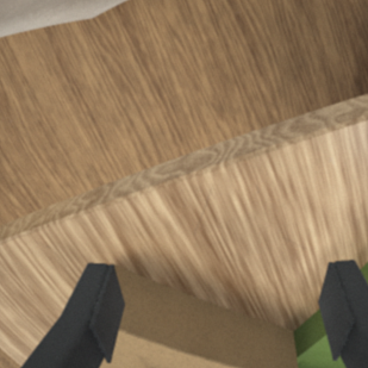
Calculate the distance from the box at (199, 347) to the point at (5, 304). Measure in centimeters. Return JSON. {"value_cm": 17.3}
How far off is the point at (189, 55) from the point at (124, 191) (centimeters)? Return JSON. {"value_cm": 71.7}
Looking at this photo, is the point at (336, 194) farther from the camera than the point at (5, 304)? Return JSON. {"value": false}
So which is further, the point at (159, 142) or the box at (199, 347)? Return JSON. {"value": "point at (159, 142)"}
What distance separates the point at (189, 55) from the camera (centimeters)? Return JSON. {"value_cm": 82.1}
